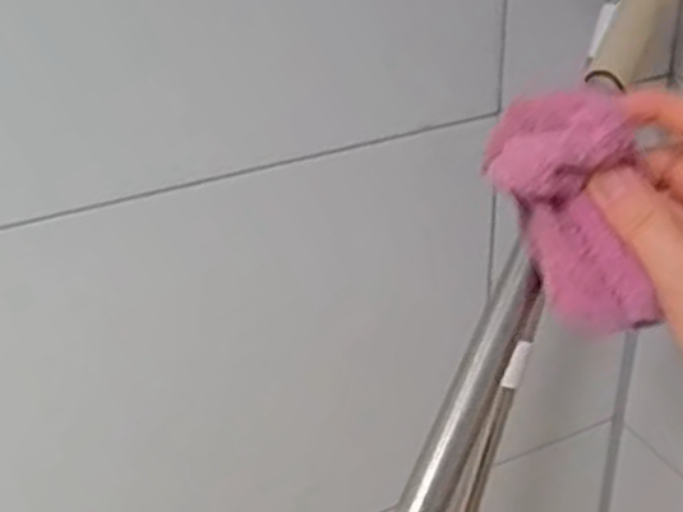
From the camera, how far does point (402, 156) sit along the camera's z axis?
0.808 meters

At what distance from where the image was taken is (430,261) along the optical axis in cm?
84.6

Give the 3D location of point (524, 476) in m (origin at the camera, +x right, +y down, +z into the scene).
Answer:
(0.276, 0.334, 1.322)

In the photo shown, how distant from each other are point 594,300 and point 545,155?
65mm

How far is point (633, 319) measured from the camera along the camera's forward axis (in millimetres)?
351

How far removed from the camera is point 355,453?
0.874 metres

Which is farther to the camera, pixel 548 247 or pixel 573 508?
pixel 573 508

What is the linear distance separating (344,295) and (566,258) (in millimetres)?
509

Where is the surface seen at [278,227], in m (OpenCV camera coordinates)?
(-0.058, -0.026, 0.833)

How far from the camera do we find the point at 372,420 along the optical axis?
2.877 feet

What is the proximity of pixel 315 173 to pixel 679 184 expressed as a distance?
1.563 ft

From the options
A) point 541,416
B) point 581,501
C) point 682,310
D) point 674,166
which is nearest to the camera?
point 682,310

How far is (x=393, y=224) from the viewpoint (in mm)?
837

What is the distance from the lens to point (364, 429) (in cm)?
87.7

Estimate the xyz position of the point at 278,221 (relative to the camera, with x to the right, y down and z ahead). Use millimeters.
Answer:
(-58, -32, 830)

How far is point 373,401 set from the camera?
2.876 feet

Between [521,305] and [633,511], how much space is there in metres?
0.790

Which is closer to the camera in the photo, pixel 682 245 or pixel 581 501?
pixel 682 245

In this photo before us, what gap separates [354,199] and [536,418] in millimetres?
333

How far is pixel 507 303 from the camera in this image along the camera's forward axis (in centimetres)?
37.2

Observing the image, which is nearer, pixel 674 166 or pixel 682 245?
pixel 682 245

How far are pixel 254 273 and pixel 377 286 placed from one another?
0.118m

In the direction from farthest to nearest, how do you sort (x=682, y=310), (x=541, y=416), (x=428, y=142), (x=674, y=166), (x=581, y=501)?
(x=581, y=501) > (x=541, y=416) > (x=428, y=142) > (x=674, y=166) > (x=682, y=310)
